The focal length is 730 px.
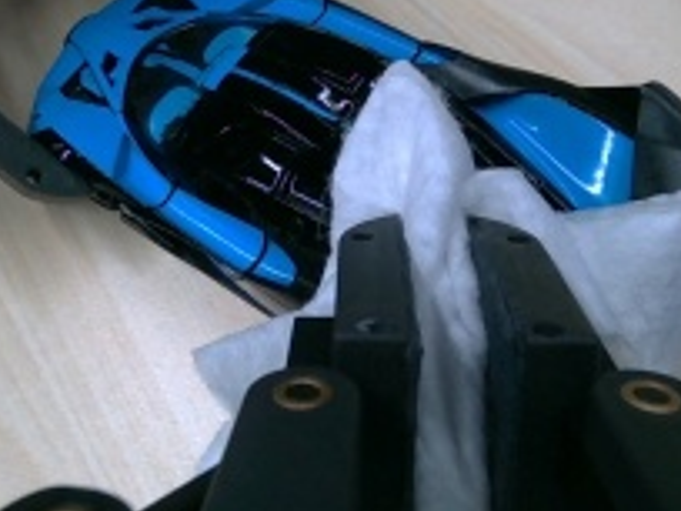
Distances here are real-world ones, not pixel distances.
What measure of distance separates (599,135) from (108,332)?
111 millimetres

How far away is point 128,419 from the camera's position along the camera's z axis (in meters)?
0.154

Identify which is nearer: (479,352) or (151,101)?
(479,352)

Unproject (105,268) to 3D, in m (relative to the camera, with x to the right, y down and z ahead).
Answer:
(-0.055, 0.003, 0.170)

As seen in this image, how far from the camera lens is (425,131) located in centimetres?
10.2

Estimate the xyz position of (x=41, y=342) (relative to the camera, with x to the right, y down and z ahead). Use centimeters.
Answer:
(-6.7, 1.9, 16.5)

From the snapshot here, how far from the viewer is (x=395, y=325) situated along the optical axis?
7.4 cm

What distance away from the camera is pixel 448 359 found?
0.088 m

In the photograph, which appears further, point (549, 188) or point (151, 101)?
point (151, 101)

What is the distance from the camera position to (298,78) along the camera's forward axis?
0.485 ft

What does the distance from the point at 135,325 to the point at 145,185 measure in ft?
0.110

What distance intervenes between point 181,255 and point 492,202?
0.247 feet

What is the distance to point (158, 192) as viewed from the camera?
0.481ft

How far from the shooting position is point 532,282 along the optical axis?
0.266ft

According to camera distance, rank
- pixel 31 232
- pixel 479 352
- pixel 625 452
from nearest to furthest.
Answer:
pixel 625 452 < pixel 479 352 < pixel 31 232

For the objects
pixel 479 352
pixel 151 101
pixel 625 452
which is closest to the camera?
pixel 625 452

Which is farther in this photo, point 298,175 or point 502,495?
point 298,175

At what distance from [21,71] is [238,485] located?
0.180 m

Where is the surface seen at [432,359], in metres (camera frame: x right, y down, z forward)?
(0.011, 0.012, 0.088)

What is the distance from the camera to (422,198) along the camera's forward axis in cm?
9.8

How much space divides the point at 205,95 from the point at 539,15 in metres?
0.085

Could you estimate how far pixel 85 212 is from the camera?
178 mm
